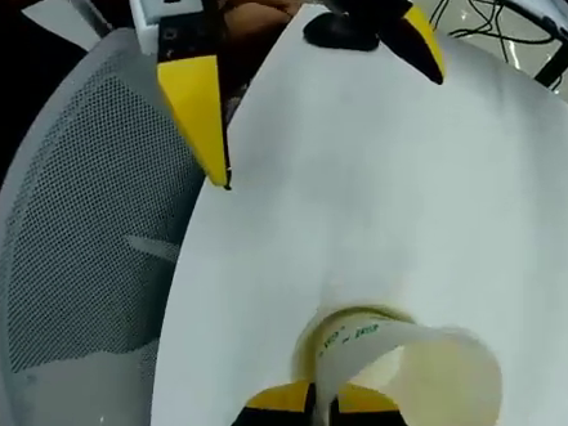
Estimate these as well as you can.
Report the depth value at pixel column 269, row 209. Answer in cm. A rough figure will do. Write numbers in words.
twenty-five centimetres
Which one's nearer, pixel column 461, row 300 or pixel column 447, row 189?
pixel column 461, row 300
distance camera pixel column 298, row 160
Answer in cm. A rough figure will do. Write numbers in words.
twenty-six centimetres
